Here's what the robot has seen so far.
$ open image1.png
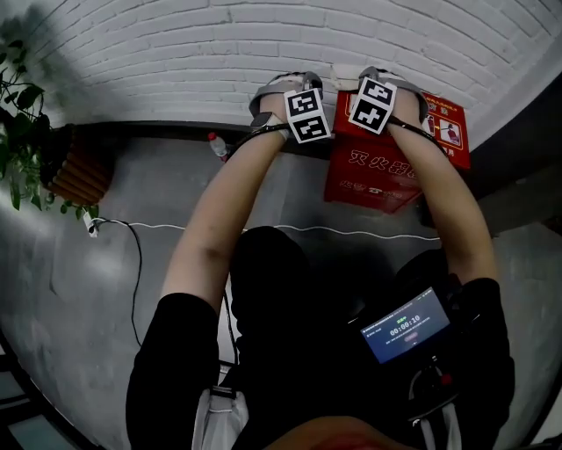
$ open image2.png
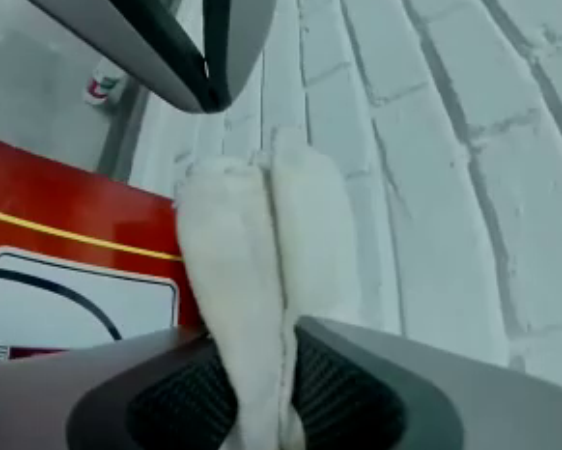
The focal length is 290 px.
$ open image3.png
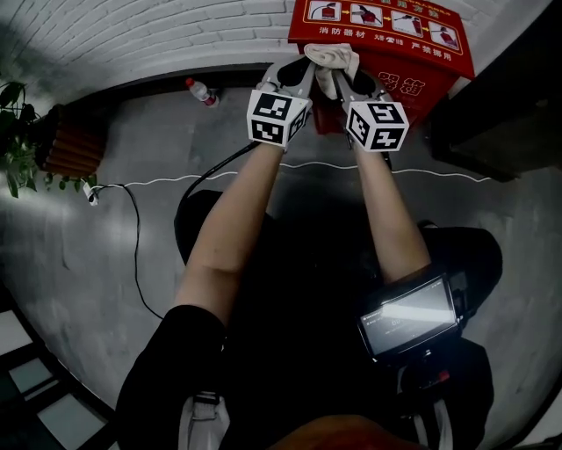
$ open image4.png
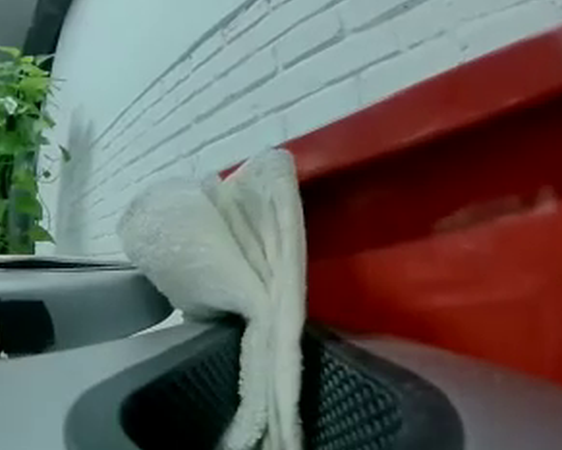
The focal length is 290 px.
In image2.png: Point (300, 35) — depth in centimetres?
In camera coordinates, point (300, 35) has a depth of 31.2 centimetres.
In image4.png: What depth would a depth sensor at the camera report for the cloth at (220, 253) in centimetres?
The distance between the camera and the cloth at (220, 253) comes out to 10.0 centimetres.
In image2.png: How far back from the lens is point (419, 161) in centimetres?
From the lens, point (419, 161) is about 19.1 centimetres away.
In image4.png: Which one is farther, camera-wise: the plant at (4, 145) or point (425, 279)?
Between point (425, 279) and the plant at (4, 145), the one that lies farther from the camera is the plant at (4, 145).
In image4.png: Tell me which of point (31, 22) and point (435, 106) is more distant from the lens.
When point (31, 22) and point (435, 106) are compared by camera distance, the farther is point (31, 22).
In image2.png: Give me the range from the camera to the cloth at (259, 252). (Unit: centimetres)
The cloth at (259, 252) lies at roughly 10.1 centimetres from the camera.
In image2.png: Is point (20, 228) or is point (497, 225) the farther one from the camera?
Of the two, point (20, 228) and point (497, 225), the farther is point (497, 225).
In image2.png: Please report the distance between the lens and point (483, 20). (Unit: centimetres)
The camera is separated from point (483, 20) by 16.8 centimetres.
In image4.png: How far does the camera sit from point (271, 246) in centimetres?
Judging by eye, point (271, 246) is 10.0 centimetres from the camera.
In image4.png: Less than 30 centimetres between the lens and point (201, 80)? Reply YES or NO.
NO.
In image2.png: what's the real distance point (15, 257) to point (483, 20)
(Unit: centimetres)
From point (15, 257) to point (483, 20) it is 30.7 centimetres.
